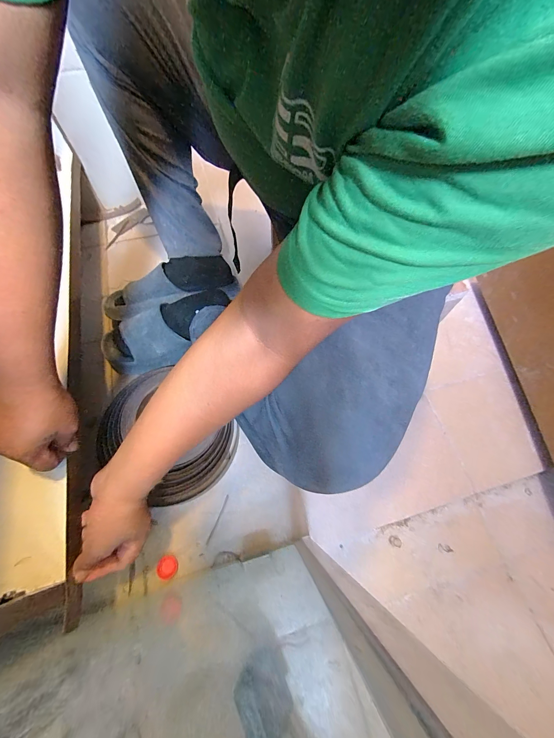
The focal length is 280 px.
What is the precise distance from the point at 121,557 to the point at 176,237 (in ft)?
1.72

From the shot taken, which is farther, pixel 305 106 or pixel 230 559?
pixel 230 559

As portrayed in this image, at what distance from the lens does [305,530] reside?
46.6 cm

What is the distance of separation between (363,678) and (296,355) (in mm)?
489

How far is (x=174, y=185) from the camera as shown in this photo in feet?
1.66

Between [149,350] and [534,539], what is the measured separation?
0.76m

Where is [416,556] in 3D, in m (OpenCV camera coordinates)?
(0.234, 0.314, 0.470)

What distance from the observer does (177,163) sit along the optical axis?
495 millimetres

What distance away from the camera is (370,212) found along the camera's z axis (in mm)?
142

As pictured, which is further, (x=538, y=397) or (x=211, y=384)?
(x=538, y=397)

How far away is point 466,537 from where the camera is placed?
48.5cm

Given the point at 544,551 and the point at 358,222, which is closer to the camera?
the point at 358,222

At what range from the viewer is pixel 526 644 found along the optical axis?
42.0 centimetres

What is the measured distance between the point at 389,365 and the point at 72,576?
413mm

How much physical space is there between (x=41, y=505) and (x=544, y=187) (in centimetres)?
52.1

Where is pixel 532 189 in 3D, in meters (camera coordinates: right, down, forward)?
(0.098, -0.069, 0.108)

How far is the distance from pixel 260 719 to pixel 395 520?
303 mm

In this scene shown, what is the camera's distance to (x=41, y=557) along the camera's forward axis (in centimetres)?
32.7

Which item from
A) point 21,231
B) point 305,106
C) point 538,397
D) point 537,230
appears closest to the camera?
point 537,230

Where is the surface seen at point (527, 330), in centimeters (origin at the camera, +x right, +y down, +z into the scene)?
(47.0, -7.3, 52.7)

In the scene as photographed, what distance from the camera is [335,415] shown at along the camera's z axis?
0.780 feet

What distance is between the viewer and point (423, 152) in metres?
0.11

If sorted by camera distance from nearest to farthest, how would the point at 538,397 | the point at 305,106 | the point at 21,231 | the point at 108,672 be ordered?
the point at 305,106 < the point at 21,231 < the point at 108,672 < the point at 538,397
